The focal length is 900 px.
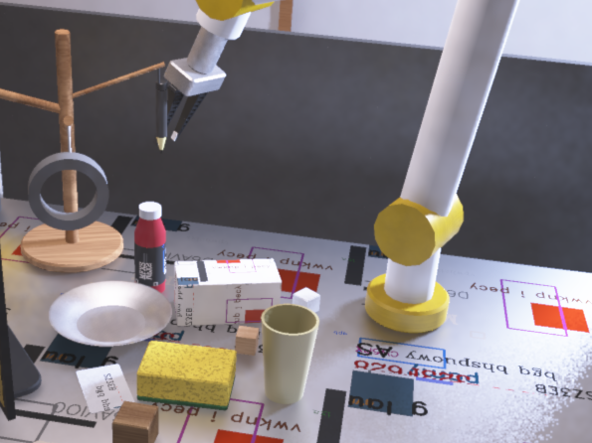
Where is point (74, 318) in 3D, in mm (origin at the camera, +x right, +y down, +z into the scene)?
(-298, 130, 1191)

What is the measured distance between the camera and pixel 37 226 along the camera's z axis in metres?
1.399

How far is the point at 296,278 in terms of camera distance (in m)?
1.344

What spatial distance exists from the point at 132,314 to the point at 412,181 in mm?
417

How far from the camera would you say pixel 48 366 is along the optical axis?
3.616 feet

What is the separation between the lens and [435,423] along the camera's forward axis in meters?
1.062

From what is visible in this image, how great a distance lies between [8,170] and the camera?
1.804m

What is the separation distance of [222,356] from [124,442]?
0.170m

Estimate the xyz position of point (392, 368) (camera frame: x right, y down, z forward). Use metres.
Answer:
(0.125, 0.190, 1.157)

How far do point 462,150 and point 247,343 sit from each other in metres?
0.366

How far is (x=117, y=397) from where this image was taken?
3.465ft

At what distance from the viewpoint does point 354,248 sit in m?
1.444

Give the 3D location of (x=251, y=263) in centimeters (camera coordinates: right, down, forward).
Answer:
(-6.2, 5.9, 124.3)

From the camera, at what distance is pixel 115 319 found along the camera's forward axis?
3.939 ft

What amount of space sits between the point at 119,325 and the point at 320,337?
270mm

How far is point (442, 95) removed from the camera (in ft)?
3.616
